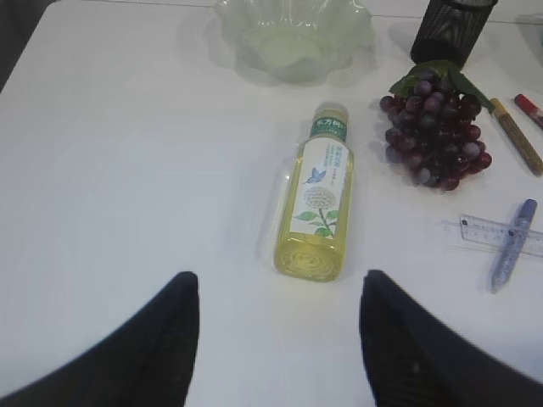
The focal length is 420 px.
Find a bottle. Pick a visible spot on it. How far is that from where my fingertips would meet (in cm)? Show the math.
Where the fingertips would meet: at (279, 299), depth ≈ 12.0 cm
Bottle: at (311, 239), depth ≈ 34.0 cm
Forward = object depth - fingertip depth = 34.0 - 12.0 = 22.0 cm
Right of the fingertips ≈ 3.1 cm
Down from the fingertips ≈ 0.9 cm
Total distance = √(forward² + right² + down²) = √(22.0² + 3.1² + 0.9²) = 22.2 cm
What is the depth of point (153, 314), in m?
0.09
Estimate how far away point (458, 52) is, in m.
0.57
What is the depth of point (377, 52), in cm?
62.1
